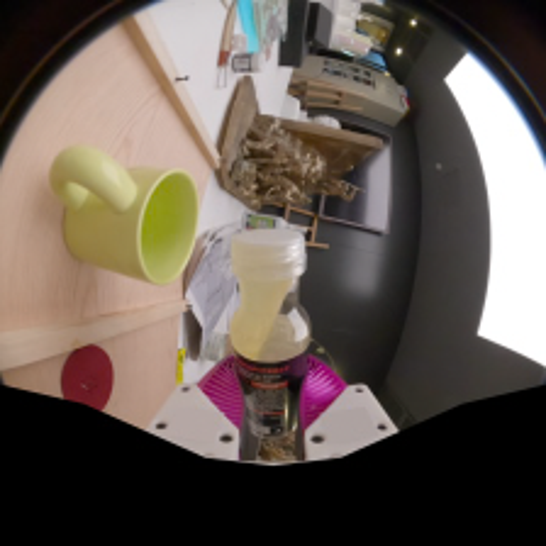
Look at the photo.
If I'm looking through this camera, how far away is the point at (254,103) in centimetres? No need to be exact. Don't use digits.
Forty-one centimetres.
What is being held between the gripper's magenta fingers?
Bottle
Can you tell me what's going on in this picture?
A gripper with magenta fingers holds a bottle in a cluttered room, near a light wooden surface with a yellow-green mug.
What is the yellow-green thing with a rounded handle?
A mug
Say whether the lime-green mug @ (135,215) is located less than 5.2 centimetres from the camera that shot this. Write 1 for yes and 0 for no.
0
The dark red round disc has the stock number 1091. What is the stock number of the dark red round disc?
1091
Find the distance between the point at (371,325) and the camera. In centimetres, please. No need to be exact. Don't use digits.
Two hundred forty-eight centimetres.
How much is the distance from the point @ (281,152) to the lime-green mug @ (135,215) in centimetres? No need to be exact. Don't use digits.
Forty-two centimetres.
